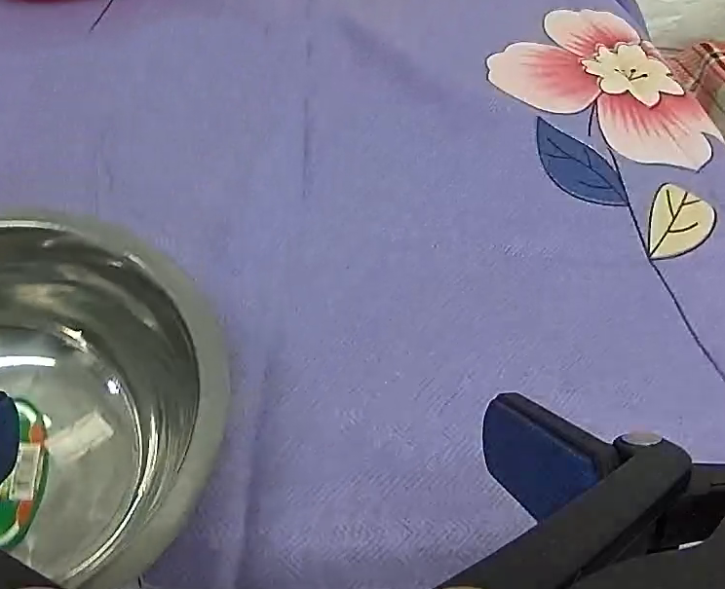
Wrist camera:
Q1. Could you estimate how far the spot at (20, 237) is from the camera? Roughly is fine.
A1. 218 mm

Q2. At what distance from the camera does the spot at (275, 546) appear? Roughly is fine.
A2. 195 mm

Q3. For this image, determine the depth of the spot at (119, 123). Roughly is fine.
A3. 331 mm

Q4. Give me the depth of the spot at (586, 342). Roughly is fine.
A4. 252 mm

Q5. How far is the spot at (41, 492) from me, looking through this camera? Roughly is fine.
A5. 198 mm

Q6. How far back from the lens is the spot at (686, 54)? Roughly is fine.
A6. 631 mm

